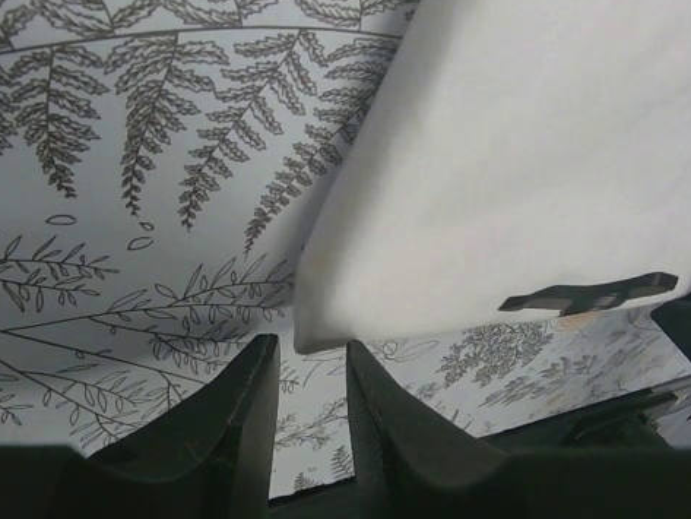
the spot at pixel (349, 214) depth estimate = 0.126m
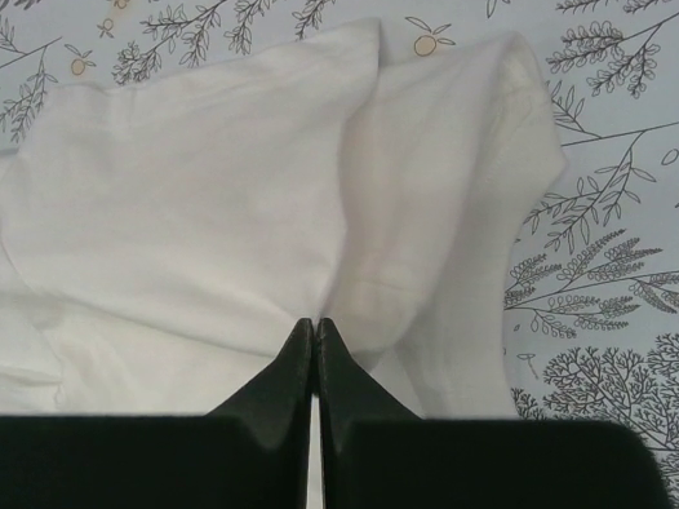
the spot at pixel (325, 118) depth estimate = 0.212m
